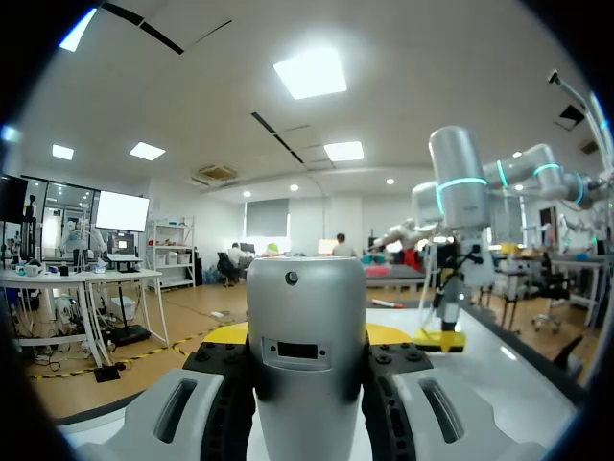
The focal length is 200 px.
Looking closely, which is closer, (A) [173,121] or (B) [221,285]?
(A) [173,121]

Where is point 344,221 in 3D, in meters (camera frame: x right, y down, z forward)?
(0.825, -0.401, 5.031)

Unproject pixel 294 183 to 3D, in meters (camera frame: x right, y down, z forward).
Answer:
(-0.413, -1.241, 4.593)

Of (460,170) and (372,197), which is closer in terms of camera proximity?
(460,170)

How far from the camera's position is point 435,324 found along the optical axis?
0.465 meters

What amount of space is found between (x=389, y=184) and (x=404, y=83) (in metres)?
3.130

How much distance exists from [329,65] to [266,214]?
14.360 feet

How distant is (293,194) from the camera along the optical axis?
5210 millimetres

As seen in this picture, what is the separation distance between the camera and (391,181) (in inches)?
170.07

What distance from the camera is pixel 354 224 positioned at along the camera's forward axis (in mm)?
4982

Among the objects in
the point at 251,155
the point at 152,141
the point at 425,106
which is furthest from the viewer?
the point at 251,155

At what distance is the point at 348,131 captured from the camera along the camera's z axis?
2634mm

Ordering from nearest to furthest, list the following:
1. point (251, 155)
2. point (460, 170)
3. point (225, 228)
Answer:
point (460, 170) < point (251, 155) < point (225, 228)

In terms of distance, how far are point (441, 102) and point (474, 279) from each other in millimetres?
2557

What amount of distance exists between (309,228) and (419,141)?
10.968 feet

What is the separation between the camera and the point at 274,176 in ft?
14.147

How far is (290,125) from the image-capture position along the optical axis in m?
2.490

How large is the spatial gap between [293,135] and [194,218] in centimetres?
321.6

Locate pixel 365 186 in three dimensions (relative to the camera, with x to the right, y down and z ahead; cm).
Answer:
(128.8, -122.7, 470.8)

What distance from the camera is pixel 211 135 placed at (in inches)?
98.84

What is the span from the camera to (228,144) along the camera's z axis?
284.7cm

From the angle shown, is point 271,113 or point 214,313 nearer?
point 271,113

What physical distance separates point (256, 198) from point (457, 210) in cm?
552.4
